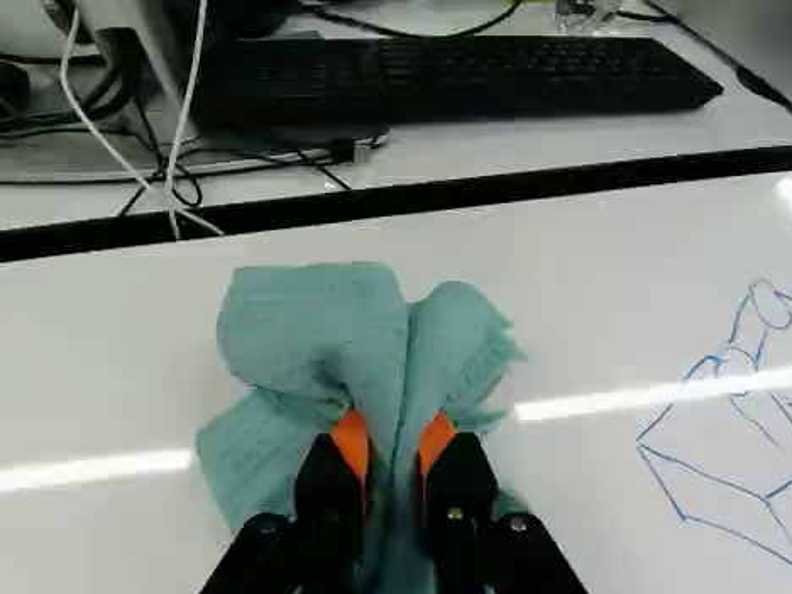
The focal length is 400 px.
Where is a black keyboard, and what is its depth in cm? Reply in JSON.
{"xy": [464, 80], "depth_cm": 33.2}
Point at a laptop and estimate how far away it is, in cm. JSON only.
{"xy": [775, 9], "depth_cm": 34.9}
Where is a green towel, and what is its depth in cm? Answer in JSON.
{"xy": [320, 330], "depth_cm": 17.0}
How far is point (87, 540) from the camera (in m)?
0.181
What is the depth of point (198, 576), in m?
0.175
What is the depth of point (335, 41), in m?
0.373
